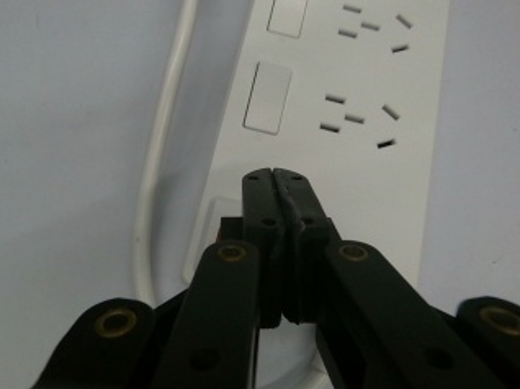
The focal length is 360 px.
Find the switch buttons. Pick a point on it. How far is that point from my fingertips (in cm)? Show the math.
Where the fingertips would meet: pixel (278, 202), depth ≈ 11.2 cm
Switch buttons: pixel (267, 98), depth ≈ 14.1 cm
Forward = object depth − fingertip depth = 14.1 − 11.2 = 2.9 cm
Right of the fingertips ≈ -0.2 cm
Down from the fingertips ≈ -4.1 cm
Straight-line distance = √(forward² + right² + down²) = √(2.9² + (-0.2)² + (-4.1)²) = 5.0 cm
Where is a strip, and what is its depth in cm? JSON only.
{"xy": [357, 98], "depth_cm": 14.4}
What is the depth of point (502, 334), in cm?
5.6
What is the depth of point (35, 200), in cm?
15.0
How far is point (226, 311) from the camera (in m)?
0.06
